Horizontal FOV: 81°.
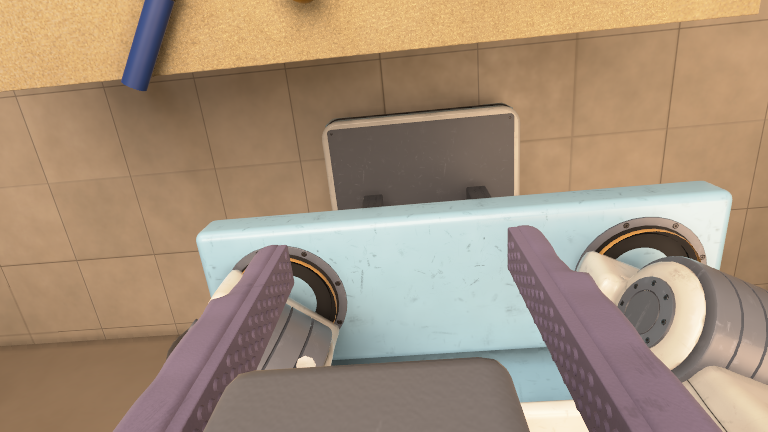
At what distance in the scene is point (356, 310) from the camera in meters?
0.484

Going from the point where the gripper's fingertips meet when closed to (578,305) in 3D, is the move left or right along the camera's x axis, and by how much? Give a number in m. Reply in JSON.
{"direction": "right", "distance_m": 0.043}

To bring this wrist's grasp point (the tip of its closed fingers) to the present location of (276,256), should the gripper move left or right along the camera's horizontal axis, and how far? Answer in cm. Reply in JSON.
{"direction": "left", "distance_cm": 4.3}

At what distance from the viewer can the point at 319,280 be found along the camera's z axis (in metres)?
0.472

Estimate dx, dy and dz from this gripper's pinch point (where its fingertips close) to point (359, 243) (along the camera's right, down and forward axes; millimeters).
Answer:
(-30, 13, 288)

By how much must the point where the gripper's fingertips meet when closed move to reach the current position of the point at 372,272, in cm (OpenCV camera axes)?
(-1.7, 4.4, 29.9)

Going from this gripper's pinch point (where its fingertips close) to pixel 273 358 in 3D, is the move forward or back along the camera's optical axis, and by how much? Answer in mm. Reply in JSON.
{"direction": "forward", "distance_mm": 176}

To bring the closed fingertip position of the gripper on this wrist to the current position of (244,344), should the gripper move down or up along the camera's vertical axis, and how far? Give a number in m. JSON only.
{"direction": "down", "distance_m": 0.019}

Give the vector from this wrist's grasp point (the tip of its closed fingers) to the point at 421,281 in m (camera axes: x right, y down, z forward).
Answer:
(0.034, 0.054, 0.301)

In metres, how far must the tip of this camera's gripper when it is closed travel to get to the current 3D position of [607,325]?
0.081

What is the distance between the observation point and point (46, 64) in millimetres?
698

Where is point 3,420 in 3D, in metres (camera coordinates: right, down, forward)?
(-1.199, 0.645, 1.408)

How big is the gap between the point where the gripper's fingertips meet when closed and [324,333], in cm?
23.9

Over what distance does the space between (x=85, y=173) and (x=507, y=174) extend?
4.641 ft

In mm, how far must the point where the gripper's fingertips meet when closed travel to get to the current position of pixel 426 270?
302

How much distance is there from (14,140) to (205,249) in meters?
1.526

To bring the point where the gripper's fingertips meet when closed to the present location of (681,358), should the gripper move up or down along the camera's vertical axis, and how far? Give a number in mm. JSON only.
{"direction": "down", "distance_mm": 87}

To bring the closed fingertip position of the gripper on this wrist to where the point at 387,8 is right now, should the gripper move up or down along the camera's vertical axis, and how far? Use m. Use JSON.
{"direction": "up", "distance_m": 0.320}

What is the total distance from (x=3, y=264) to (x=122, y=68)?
1483 mm

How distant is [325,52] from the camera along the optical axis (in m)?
0.680
